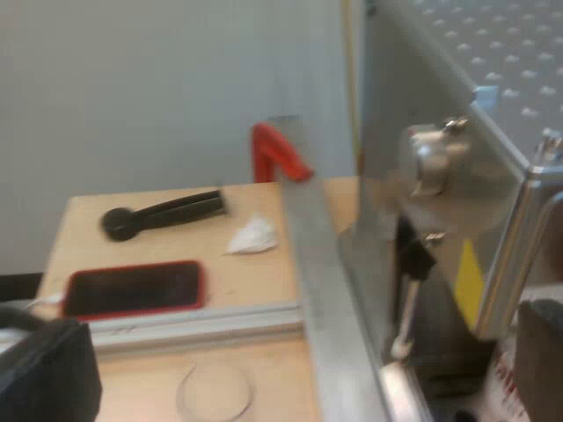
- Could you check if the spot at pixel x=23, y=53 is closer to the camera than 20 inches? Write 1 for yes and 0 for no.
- 0
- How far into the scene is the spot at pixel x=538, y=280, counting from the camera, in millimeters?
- 229 millimeters.
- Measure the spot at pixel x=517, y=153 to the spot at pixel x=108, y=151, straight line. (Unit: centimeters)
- 85.9 centimeters.
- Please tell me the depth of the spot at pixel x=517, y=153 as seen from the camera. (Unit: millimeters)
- 204 millimeters.
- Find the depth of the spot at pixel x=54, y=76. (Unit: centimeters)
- 86.0 centimeters.
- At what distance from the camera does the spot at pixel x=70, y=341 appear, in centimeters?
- 10.9 centimeters.
